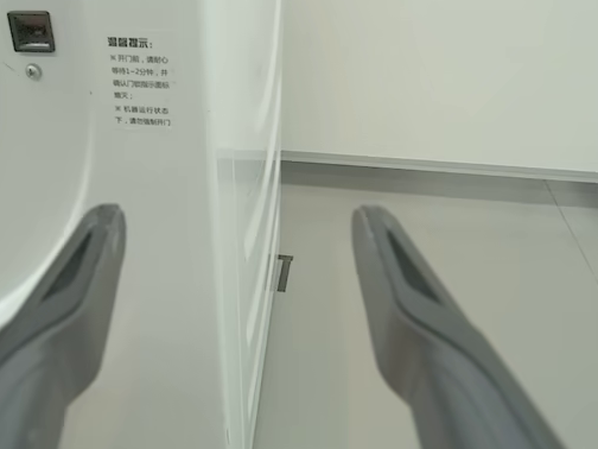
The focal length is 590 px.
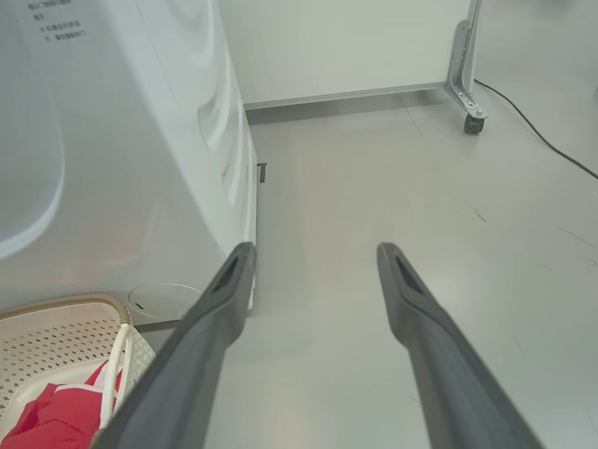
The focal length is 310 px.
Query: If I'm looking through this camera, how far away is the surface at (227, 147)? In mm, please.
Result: 509 mm
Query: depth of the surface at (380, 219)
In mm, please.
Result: 633 mm
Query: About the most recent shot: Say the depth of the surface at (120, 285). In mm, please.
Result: 405 mm
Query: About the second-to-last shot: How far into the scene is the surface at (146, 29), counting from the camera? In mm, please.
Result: 256 mm
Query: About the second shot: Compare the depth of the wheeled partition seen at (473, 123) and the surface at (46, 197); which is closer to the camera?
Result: the surface at (46, 197)
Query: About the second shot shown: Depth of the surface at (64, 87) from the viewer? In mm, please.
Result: 235 mm
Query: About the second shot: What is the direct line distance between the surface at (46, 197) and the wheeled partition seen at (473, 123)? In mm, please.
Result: 869 mm
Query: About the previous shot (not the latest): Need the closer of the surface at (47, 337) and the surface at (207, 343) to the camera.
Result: the surface at (47, 337)
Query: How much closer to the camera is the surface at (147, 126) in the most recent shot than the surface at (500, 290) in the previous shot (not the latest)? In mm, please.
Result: 579 mm
